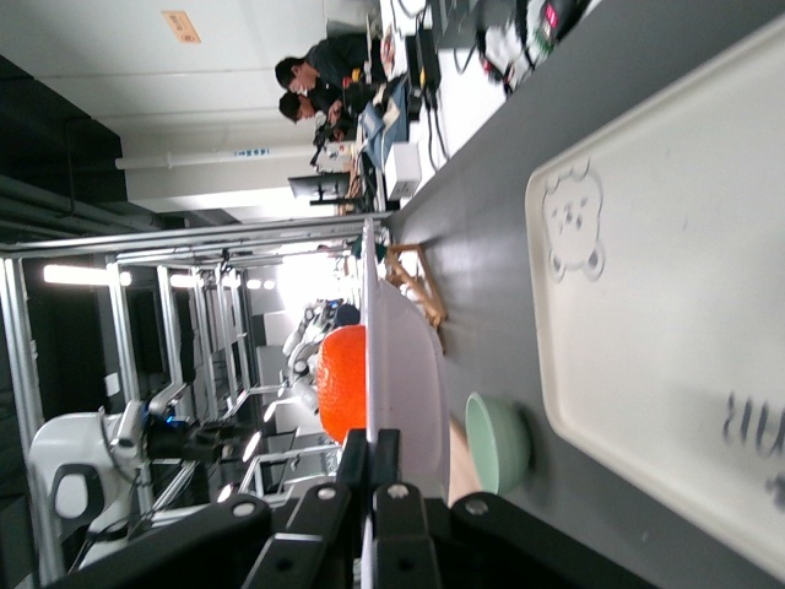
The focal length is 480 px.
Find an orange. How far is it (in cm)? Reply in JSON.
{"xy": [341, 352], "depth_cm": 23.3}
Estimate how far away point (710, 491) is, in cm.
29.1
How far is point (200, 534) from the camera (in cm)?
10.2
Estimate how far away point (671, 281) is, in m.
0.309
